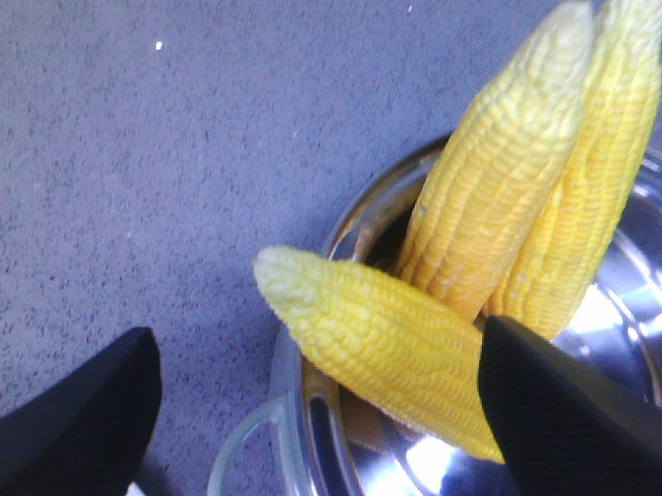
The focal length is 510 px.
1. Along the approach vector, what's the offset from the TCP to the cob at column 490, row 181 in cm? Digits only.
7.9
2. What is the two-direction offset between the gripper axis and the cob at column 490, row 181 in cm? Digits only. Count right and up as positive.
[6.4, 1.7]
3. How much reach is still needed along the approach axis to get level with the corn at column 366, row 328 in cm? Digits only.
4.4
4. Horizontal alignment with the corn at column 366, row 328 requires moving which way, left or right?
right
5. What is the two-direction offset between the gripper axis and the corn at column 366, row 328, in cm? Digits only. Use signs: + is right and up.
[1.6, -2.3]
